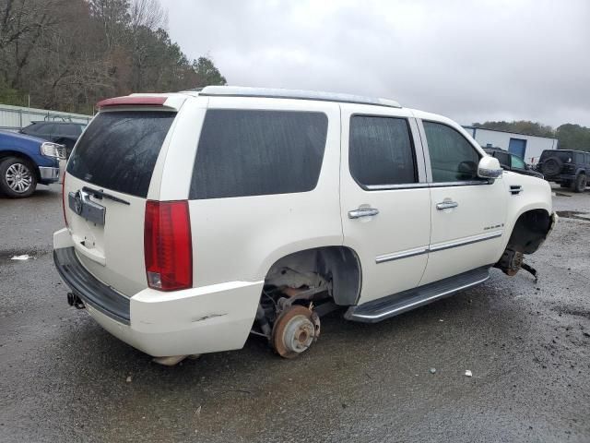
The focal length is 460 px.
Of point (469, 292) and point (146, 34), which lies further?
point (146, 34)

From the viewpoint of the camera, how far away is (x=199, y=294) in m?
2.57

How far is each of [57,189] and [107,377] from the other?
30.7ft

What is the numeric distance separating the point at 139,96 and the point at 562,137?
60.3 meters

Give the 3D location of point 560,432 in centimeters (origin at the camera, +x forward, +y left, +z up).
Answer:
(279, -160, -127)

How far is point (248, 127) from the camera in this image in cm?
281

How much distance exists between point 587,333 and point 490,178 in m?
1.66

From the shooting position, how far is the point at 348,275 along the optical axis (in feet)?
11.3

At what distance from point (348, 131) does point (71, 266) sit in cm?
223

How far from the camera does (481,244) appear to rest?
14.2 feet

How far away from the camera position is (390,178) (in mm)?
3533

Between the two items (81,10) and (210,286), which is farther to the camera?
(81,10)

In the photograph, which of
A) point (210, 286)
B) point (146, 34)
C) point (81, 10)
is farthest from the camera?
point (146, 34)

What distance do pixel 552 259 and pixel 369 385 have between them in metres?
5.07

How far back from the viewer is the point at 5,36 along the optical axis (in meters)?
34.0

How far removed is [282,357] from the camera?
3.38m

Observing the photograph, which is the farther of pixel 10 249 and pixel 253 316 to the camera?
pixel 10 249

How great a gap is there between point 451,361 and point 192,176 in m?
2.44

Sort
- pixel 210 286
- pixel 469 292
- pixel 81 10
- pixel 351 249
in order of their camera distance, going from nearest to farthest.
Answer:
pixel 210 286
pixel 351 249
pixel 469 292
pixel 81 10

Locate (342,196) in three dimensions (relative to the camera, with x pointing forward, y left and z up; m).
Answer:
(3.15, -0.32, 0.17)

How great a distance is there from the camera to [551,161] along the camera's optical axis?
67.0 feet

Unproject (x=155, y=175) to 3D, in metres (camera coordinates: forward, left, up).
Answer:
(2.51, 0.76, 0.25)

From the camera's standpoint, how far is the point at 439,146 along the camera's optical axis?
4.03 m
